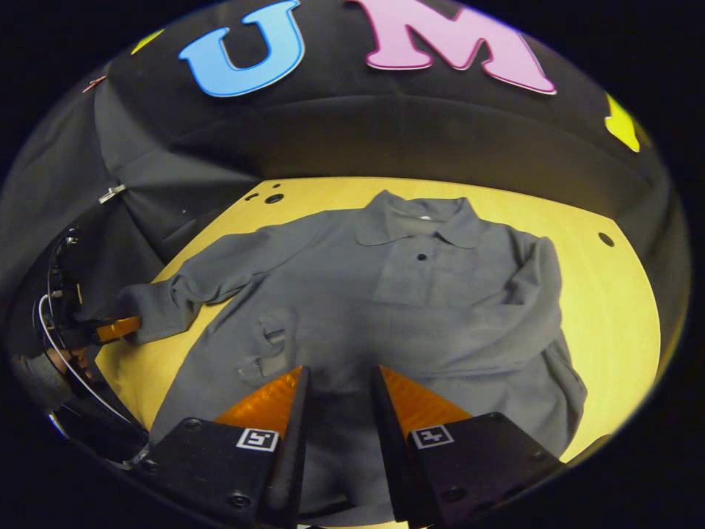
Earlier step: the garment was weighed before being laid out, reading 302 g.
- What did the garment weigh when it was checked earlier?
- It weighed 302 g.
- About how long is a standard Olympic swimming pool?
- An Olympic swimming pool is 50 metres long.
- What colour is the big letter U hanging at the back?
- The letter U is light blue.
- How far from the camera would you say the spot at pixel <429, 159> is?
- 0.472 meters
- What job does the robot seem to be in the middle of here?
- It looks like it is folding a long-sleeved garment laid out on a table.
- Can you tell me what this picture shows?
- A fisheye view past a gripper's two orange-and-black jaws shows a grey collared garment spread on a pale yellow tabletop, with another gripper at the left and colourful letters on a dark backdrop.
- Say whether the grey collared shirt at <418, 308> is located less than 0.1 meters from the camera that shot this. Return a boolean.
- False
